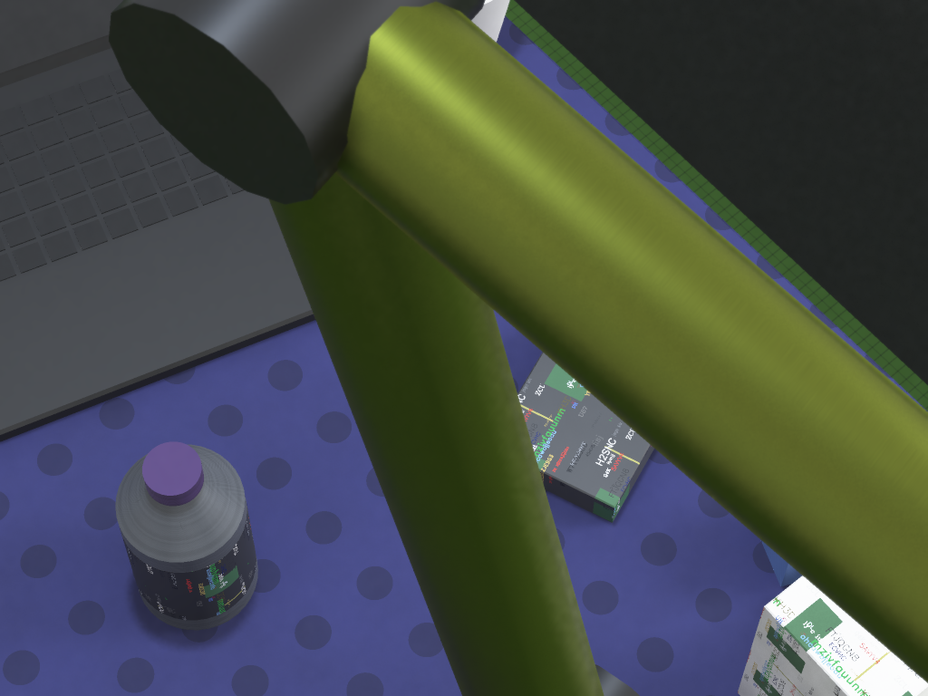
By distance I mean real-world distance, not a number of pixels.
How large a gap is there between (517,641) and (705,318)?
31.8cm

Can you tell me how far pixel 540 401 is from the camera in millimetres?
1373

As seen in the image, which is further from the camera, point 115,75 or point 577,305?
point 115,75

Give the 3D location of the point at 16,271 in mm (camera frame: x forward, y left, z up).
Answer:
(1423, 262, 45)

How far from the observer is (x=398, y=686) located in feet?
4.324

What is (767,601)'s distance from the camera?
134.2 centimetres

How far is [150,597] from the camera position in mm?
1310

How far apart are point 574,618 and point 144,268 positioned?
1.669 ft

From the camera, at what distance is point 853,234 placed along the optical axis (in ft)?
6.879

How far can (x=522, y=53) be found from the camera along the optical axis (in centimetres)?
151.0

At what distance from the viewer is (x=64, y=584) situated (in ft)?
4.412

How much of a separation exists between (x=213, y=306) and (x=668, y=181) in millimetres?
285

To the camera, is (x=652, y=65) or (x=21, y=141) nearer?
(x=21, y=141)

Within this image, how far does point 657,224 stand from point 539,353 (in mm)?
726

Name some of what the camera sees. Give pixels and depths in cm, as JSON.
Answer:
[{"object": "bottle", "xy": [188, 536], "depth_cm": 124.1}]

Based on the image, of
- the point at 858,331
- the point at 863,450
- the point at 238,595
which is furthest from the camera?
the point at 858,331

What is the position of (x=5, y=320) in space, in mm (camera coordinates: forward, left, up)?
(1408, 265, 16)

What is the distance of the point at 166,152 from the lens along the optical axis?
4.790 ft
